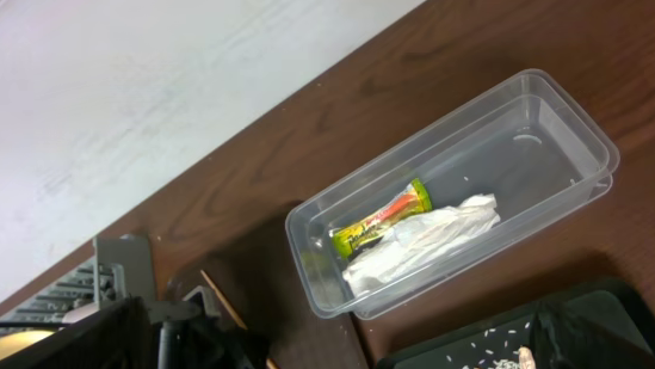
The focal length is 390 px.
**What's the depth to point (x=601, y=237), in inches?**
15 inches

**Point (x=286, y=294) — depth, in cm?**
54 centimeters

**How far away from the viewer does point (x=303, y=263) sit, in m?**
0.43 meters

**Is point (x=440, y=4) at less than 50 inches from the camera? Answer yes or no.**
yes

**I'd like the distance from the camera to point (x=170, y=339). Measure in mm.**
331 millimeters

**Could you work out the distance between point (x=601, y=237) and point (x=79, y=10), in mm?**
626 millimeters

